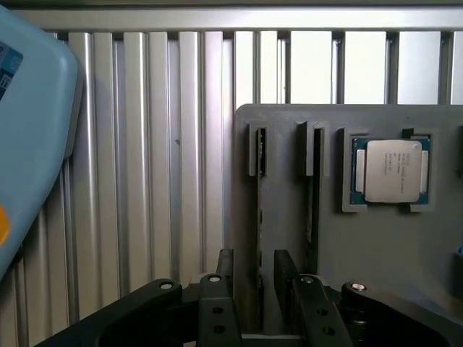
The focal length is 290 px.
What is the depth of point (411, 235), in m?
0.206
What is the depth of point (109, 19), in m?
0.205
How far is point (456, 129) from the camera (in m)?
0.201
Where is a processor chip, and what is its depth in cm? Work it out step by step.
Pixel: (393, 160)
Edge pixels: (393, 140), (393, 202)
Apparent size = 202 − 140 = 62 px
Actual size ≈ 4.2 cm
Distance from the camera = focal length × actual size / apparent size = 290 × 4.2 / 62 = 19.6 cm
